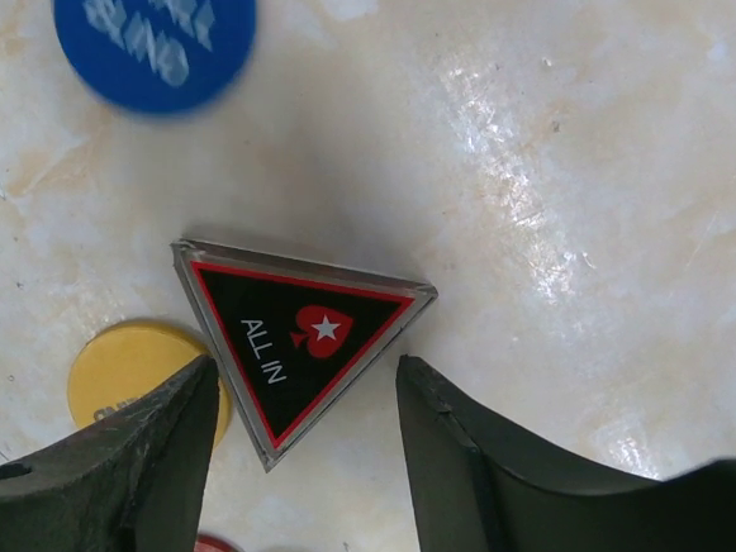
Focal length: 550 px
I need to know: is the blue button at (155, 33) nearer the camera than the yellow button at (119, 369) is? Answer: yes
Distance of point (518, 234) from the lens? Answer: 14.5 centimetres
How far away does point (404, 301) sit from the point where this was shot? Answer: 14.4 centimetres
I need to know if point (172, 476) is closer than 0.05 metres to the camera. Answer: no
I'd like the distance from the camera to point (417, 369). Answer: 13.3 centimetres
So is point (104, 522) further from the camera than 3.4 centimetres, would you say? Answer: yes
